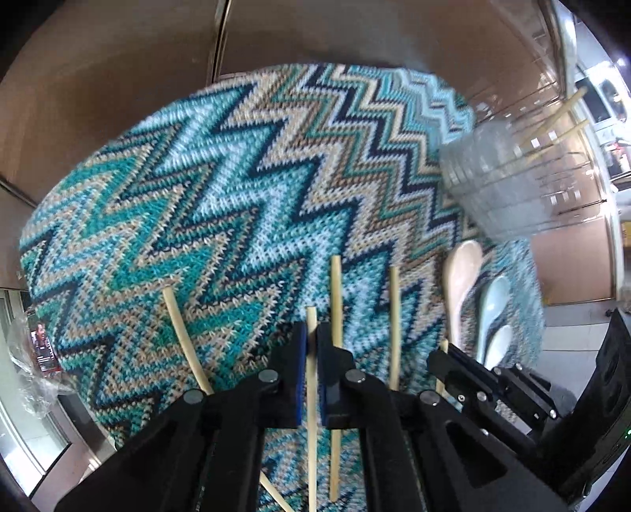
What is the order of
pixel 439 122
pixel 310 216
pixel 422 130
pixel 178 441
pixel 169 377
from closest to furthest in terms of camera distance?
pixel 178 441
pixel 169 377
pixel 310 216
pixel 422 130
pixel 439 122

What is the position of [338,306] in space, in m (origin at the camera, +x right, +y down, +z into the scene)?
(0.016, 0.025, 0.143)

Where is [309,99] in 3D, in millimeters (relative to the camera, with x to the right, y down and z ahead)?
(-2, -131, 159)

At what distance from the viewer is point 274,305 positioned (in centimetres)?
13.2

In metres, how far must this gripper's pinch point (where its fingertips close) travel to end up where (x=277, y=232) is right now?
0.057

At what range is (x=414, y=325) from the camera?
17.1 cm

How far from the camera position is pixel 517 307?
26.6 cm

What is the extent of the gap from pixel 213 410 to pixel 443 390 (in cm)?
18.8

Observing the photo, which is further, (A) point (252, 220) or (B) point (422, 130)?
(B) point (422, 130)

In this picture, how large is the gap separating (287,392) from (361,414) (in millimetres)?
26

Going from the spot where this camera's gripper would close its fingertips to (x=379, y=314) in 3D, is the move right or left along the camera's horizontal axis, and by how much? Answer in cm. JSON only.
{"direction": "right", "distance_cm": 4.7}

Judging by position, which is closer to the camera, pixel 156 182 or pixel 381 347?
pixel 156 182

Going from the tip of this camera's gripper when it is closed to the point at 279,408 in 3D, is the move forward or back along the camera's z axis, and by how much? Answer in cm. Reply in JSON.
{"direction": "back", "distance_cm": 6.3}

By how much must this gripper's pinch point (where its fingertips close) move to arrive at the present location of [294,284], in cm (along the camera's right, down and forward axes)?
(-1.0, -2.4, 0.8)

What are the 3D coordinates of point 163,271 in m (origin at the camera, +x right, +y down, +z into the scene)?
(-0.079, 0.003, 0.110)

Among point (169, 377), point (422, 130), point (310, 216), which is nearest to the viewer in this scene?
point (169, 377)

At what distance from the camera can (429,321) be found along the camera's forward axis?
178 mm

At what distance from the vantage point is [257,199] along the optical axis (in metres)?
0.136

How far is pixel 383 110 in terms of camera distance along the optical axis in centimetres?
19.3

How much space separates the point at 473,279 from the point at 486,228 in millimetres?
79

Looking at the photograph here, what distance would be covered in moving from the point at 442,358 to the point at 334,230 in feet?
0.368

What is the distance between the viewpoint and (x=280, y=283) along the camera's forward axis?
0.135 metres

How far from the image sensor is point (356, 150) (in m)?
0.170

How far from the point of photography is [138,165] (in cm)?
10.8

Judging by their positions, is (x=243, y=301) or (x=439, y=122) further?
(x=439, y=122)

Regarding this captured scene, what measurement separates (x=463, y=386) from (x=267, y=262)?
0.469 ft

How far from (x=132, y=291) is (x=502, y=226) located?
0.327 meters
